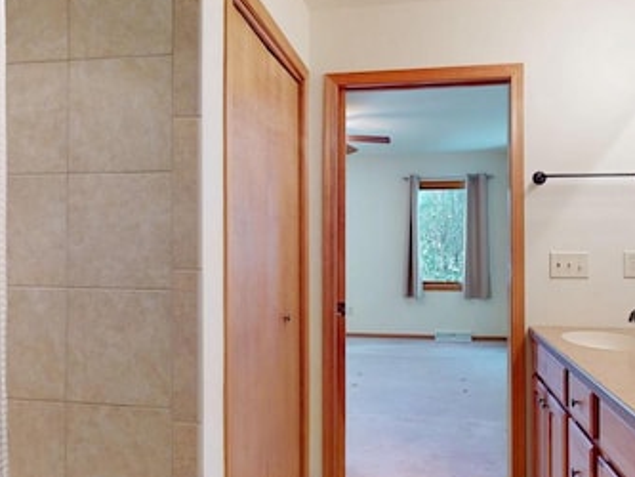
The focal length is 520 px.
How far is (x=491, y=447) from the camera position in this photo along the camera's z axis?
3054mm

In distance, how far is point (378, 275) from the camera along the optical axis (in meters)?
6.81

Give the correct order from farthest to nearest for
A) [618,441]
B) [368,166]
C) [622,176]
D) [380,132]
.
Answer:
[368,166]
[380,132]
[622,176]
[618,441]

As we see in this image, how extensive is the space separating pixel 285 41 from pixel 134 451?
156cm

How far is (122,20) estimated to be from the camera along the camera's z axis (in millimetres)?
1448

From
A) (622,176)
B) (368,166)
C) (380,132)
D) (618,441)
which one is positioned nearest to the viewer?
(618,441)

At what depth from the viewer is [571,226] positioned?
90.9 inches

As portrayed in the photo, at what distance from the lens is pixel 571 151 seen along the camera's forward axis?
2.31 m

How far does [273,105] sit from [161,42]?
2.22ft

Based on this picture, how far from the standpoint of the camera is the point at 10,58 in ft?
5.01

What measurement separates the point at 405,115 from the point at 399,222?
226 centimetres

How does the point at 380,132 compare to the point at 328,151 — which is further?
the point at 380,132

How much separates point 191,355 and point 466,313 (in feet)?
18.7

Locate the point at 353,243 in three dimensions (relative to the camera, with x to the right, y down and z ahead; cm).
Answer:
(49, 6, 687)

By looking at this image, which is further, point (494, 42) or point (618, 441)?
point (494, 42)

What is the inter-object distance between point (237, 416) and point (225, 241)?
0.55 m

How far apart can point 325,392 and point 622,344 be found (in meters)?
1.31

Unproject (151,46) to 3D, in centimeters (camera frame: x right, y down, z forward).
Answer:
(-44, -51, 141)

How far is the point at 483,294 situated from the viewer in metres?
6.49

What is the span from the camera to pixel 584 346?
190 centimetres

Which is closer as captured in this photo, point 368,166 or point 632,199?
point 632,199

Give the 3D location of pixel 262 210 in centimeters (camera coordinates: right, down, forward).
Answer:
(-19, -10, 188)

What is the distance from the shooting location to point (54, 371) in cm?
150
